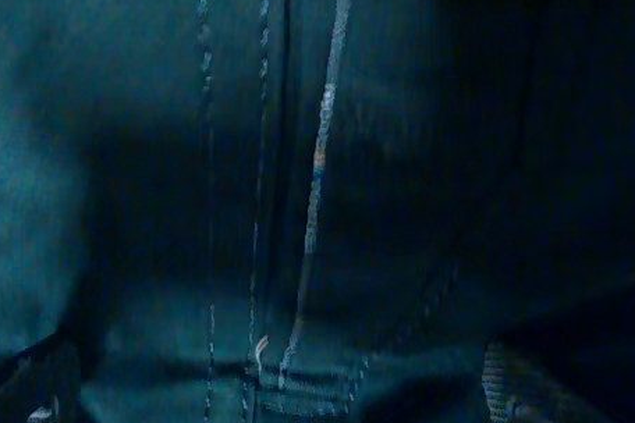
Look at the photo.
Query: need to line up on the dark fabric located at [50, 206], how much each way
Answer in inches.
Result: 1.8 left / 1.3 up
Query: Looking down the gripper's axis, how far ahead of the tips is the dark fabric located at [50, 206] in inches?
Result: 0.4
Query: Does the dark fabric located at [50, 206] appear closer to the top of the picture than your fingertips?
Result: yes
